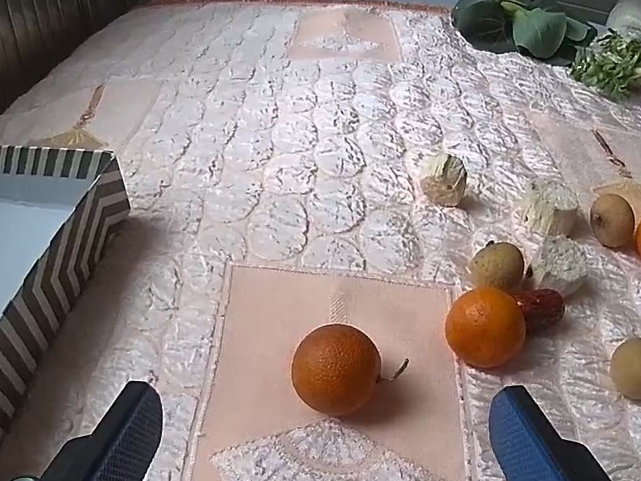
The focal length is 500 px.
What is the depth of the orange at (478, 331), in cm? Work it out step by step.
True size ≈ 3.0 cm
Edges: (451, 349), (518, 305)
Apparent size = √((518 - 451)² + (349 - 305)²) = 80 px
Distance = focal length × true size / apparent size = 500 × 3.0 / 80 = 18.8 cm
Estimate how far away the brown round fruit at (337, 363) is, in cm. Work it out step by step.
True size ≈ 3.0 cm
Edges: (315, 409), (355, 329)
Apparent size = √((355 - 315)² + (409 - 329)²) = 89 px
Distance = focal length × true size / apparent size = 500 × 3.0 / 89 = 16.9 cm
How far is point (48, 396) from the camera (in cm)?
17.4
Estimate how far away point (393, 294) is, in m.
0.214
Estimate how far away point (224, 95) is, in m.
0.348
